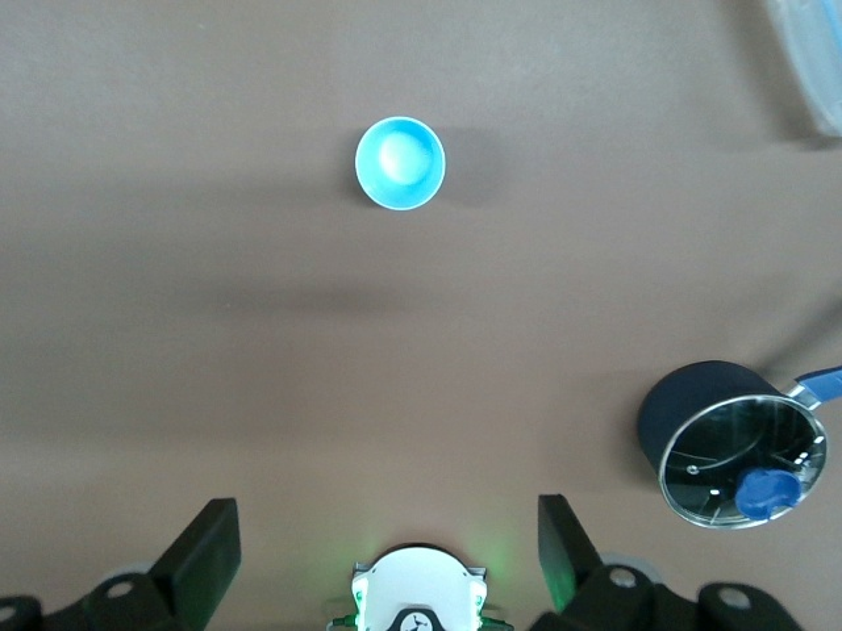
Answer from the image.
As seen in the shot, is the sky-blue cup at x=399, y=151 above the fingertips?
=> Yes.
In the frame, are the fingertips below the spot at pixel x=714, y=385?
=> Yes.
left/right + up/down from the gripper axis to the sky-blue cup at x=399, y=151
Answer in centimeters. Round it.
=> Left by 1 cm, up by 18 cm.
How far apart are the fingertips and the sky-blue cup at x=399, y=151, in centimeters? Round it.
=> About 39 cm.
